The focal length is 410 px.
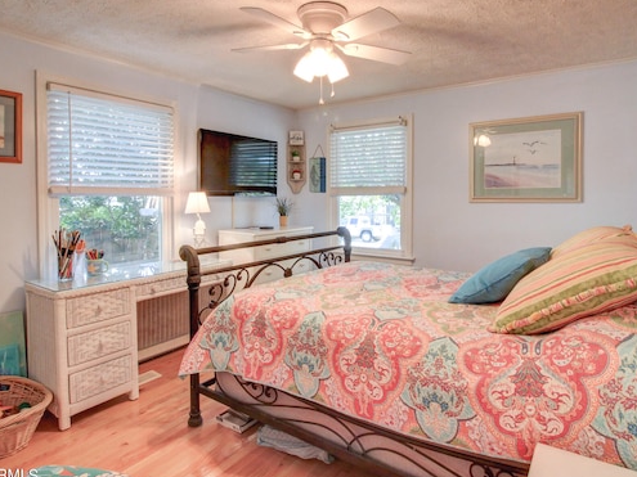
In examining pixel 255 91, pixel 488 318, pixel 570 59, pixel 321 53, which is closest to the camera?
pixel 488 318

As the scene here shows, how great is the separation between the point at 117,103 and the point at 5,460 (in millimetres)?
2416

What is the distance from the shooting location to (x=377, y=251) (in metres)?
4.32

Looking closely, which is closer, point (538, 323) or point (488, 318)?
point (538, 323)

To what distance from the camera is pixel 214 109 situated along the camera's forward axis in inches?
155

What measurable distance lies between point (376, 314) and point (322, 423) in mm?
553

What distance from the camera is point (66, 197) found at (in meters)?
3.02

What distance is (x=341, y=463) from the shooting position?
80.6 inches

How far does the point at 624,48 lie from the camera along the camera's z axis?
276 centimetres

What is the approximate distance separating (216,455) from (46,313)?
1.34 meters

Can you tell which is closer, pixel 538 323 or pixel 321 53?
pixel 538 323

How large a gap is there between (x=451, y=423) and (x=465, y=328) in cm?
36

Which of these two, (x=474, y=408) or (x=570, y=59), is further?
(x=570, y=59)

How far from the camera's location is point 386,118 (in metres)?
4.18

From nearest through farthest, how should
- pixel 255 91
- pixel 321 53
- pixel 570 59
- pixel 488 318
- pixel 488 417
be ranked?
1. pixel 488 417
2. pixel 488 318
3. pixel 321 53
4. pixel 570 59
5. pixel 255 91

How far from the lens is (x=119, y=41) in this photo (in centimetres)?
277

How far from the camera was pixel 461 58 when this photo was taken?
3033mm

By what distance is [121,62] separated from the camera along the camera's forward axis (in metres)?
3.17

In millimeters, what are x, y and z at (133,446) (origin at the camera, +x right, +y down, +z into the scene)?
(-991, 1117, 2258)

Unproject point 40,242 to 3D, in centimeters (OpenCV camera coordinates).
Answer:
(-190, 2, 286)

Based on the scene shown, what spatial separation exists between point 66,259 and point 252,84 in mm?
2166

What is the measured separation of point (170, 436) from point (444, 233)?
2.86 meters

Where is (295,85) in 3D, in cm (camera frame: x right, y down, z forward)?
(-21, -145, 381)
